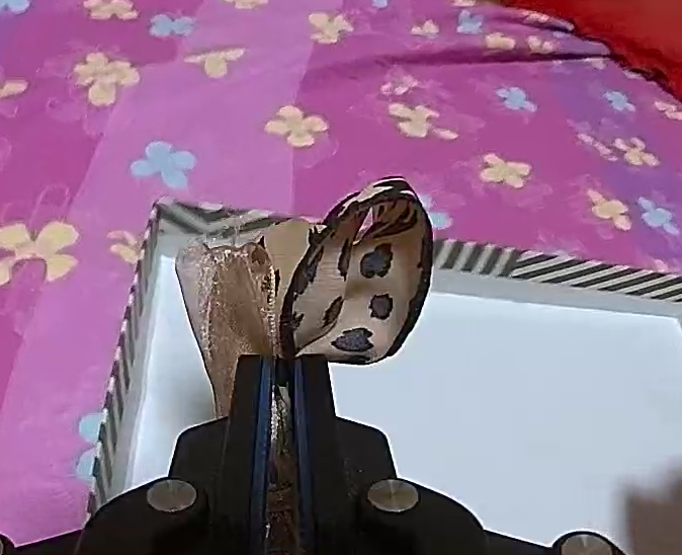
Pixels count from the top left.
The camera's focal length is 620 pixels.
measured depth of the surface at (437, 55): 48.3 centimeters.
measured depth of the surface at (167, 236): 27.4 centimeters.
the surface at (385, 342) z distance from camera: 13.4 centimeters.
distance from camera to the surface at (441, 190): 38.6 centimeters.
